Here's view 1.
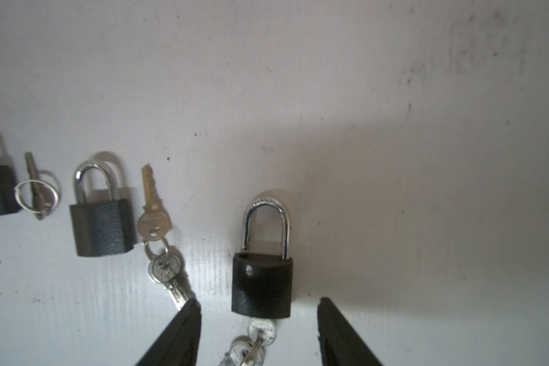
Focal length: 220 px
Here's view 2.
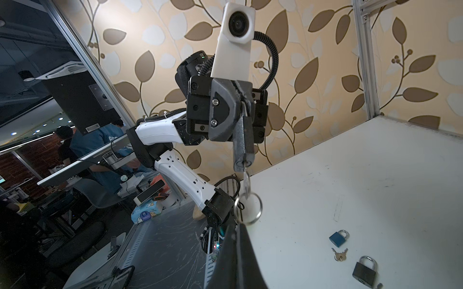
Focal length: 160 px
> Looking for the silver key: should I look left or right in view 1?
left
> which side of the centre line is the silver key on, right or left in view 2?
right
